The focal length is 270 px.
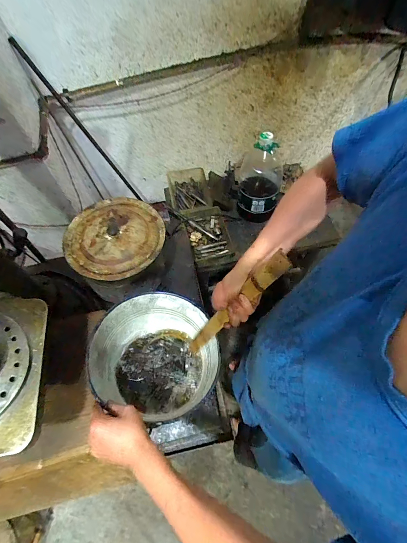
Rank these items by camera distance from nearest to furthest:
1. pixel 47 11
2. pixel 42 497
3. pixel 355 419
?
pixel 355 419, pixel 42 497, pixel 47 11

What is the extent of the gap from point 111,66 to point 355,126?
975 millimetres

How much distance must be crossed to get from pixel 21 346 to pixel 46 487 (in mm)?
380

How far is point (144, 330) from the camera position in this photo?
65.8 cm

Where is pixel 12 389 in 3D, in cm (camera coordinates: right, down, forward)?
(-32.2, 19.9, 45.7)

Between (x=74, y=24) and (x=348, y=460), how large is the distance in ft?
3.937

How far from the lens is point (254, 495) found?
3.746 feet

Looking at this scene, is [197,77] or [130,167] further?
[130,167]

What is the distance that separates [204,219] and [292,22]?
2.493 ft

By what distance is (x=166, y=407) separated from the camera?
0.566 metres

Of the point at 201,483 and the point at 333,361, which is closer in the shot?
the point at 333,361

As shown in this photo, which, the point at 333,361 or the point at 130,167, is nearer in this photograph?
the point at 333,361

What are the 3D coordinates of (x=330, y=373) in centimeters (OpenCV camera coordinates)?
(12.0, 9.7, 25.7)

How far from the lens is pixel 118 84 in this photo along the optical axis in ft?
3.270

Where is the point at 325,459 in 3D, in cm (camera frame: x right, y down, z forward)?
(11.6, 17.9, 25.9)

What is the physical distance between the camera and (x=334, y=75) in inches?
46.44

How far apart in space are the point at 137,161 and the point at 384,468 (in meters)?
1.397

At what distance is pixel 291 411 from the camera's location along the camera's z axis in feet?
1.045

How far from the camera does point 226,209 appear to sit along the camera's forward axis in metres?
1.246

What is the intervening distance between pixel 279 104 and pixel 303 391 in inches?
53.28

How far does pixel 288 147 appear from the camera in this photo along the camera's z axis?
4.862 feet

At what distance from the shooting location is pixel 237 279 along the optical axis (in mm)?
453

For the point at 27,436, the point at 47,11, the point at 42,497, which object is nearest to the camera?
the point at 27,436
